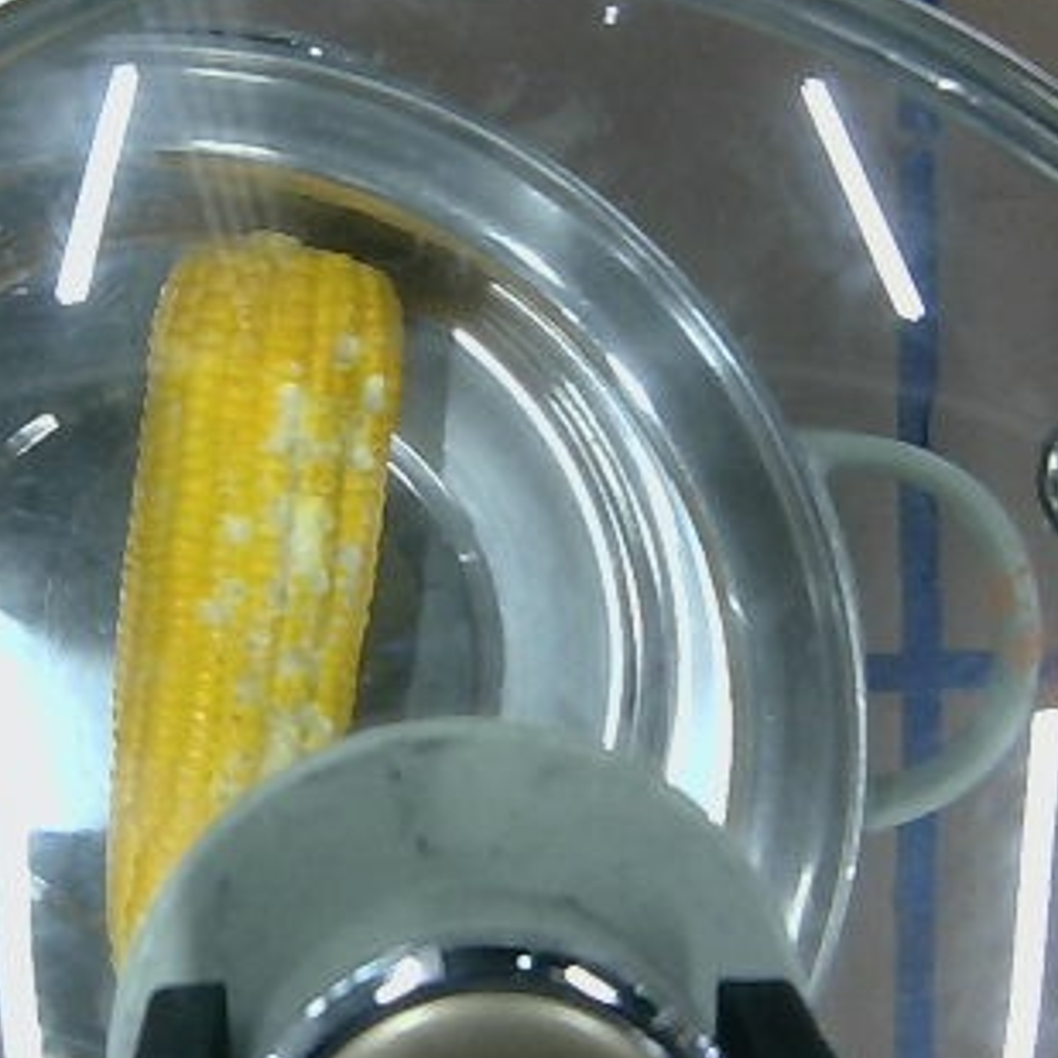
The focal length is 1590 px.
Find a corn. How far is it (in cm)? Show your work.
Pixel: (272, 340)
Endpoints: (125, 587), (366, 615)
Apparent span = √((366 - 125)² + (615 - 587)²) = 243 px
Real span ≈ 4.8 cm
Distance from the camera = focal length × real span / apparent span = 1590 × 4.8 / 243 = 31.4 cm
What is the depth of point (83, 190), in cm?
23.1
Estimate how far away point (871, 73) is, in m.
0.188
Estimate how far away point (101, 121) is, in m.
0.211
